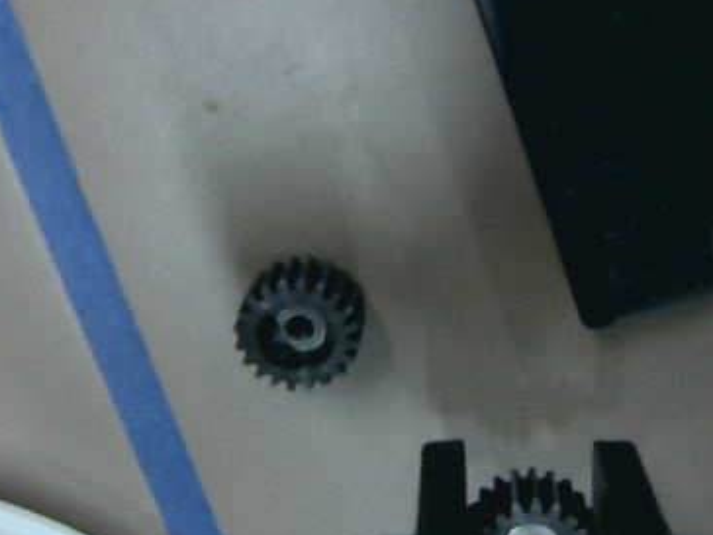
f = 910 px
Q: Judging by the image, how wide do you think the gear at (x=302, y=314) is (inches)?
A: ~0.8 in.
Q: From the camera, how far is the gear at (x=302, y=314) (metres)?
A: ~0.157 m.
